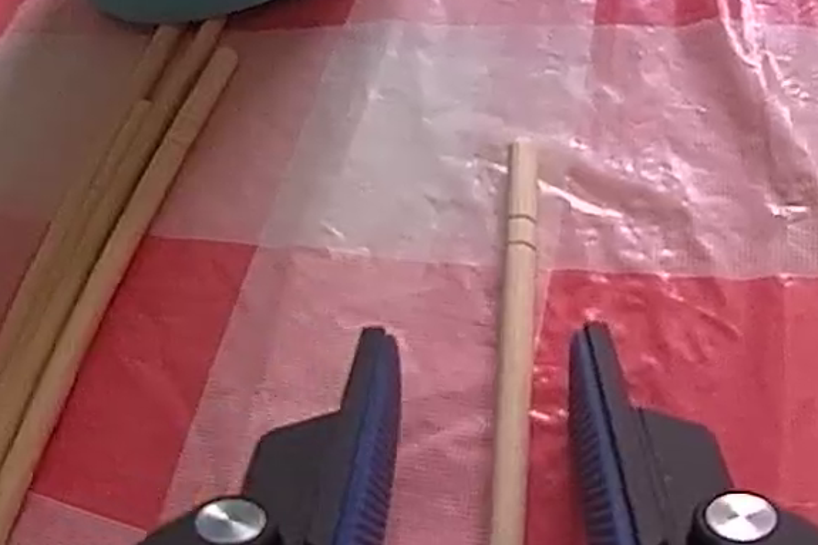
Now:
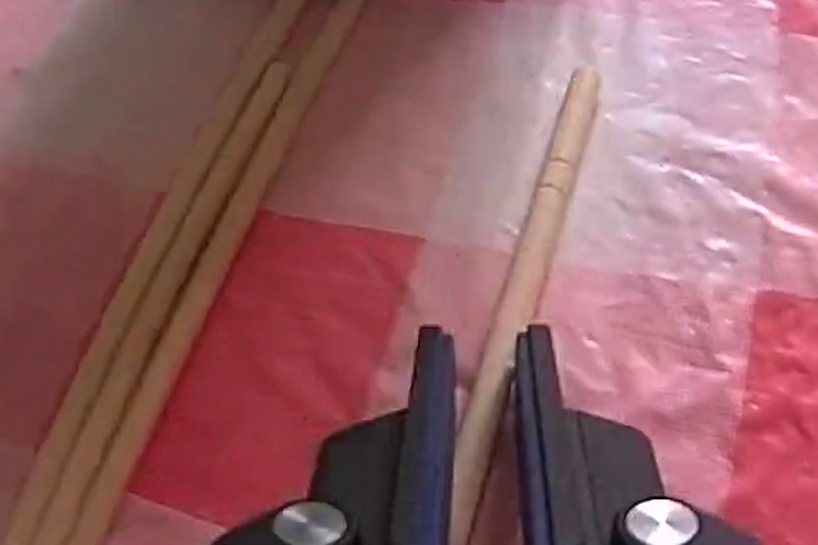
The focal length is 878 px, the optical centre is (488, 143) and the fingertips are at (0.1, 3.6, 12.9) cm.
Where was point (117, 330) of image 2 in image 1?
[7, 347]
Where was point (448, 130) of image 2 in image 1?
[286, 146]
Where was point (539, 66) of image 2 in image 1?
[368, 80]
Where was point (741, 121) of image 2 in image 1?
[550, 113]
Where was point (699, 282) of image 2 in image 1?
[498, 266]
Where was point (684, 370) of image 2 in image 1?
[480, 350]
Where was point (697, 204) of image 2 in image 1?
[502, 193]
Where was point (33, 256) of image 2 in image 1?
out of view
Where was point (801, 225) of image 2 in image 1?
[602, 205]
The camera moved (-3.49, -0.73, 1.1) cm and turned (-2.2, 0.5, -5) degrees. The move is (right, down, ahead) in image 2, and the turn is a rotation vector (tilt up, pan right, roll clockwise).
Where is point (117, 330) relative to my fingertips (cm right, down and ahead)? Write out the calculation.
Match in image 1: (7, 347)
Lens distortion: too large to triangulate
Depth by eye ≈ 14.3 cm
Right of the camera ≈ -6.6 cm
Down from the camera ≈ 3.3 cm
From the fingertips = (right, down, depth) − fingertips = (-6.6, 3.3, 14.3) − (0.1, 3.6, 12.9) = (-6.7, -0.3, 1.4) cm
Between the fingers? no
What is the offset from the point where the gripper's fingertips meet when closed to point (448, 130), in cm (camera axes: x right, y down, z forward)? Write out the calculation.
Match in image 1: (286, 146)
Lens distortion: small
Corrected for the turn = (286, 146) rotated by (2.2, -0.5, 5) degrees = (280, 94)
Shift in x = 280 − 448 = -168 px
Pixels from centre = 280 − 488 = -208 px
Depth = (focal length × move right − pixels from centre × move ahead) / shift = (878 × (-3.49) − (-208) × 1.1) / (-168) = (-3064.22 − (-228.8)) / (-168) = -2835.42 / (-168) = 16.9 cm
Right of the camera = (x − centre x) × depth / focal length = (448 − 488) × 16.9 / 878 = -0.8 cm
Down from the camera = (y − centre y) × depth / focal length = (130 − 143) × 16.9 / 878 = -0.3 cm
From the fingertips = (right, down, depth) − fingertips = (-0.8, -0.3, 16.9) − (0.1, 3.6, 12.9) = (-0.9, -3.9, 4.0) cm
Between the fingers? no
